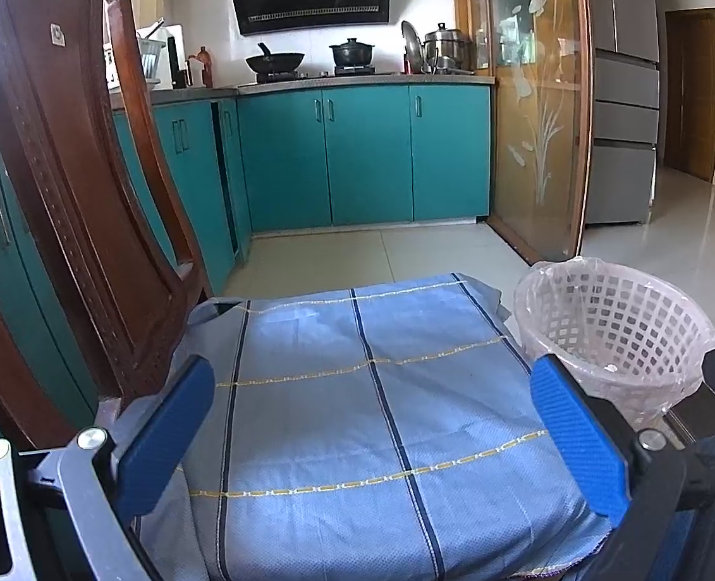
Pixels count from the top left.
The blue striped cloth located at (361, 412) appears at a camera distance of 37.6 cm.
The camera sees the spot at pixel (327, 296) at a depth of 58.3 cm.
The estimated depth of the spot at pixel (215, 209) from the camera is 137.9 cm.
The spot at pixel (515, 261) has a depth from the camera of 159.6 cm.
The spot at pixel (86, 265) is at a depth of 25.8 cm.
